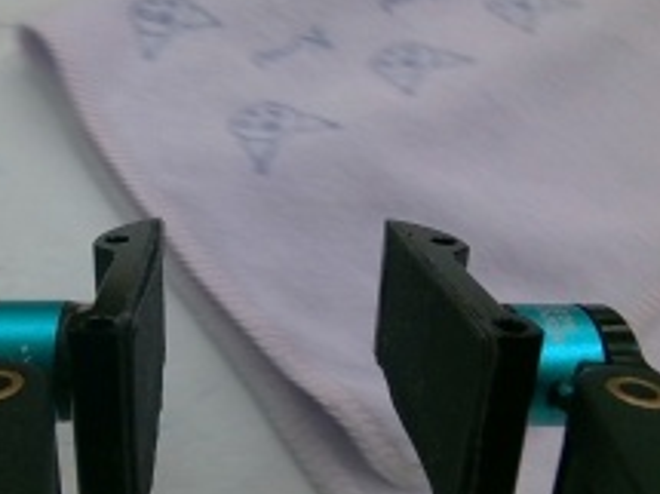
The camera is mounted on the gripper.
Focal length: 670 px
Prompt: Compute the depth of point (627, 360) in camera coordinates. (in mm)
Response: around 86 mm

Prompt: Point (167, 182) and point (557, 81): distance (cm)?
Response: around 13.4 cm

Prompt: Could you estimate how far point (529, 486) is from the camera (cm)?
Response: around 15.3 cm

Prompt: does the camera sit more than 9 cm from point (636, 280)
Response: yes

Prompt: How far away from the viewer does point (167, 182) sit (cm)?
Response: around 18.6 cm

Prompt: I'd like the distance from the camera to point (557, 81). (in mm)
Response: around 235 mm

